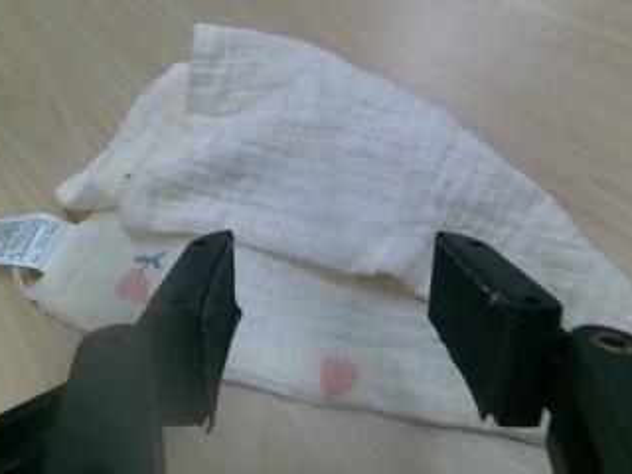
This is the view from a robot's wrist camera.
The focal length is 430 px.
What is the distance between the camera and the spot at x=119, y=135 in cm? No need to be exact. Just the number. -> 23
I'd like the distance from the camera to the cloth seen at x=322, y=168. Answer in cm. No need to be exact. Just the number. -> 19
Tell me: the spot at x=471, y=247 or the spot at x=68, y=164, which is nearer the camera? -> spot at x=471, y=247
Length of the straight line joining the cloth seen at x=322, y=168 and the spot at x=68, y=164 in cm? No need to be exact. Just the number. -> 15
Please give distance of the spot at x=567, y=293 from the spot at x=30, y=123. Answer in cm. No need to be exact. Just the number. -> 30
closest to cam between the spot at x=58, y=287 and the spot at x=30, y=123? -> spot at x=58, y=287
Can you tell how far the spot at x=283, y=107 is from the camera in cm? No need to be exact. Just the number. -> 20
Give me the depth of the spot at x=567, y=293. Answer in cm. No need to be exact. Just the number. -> 17
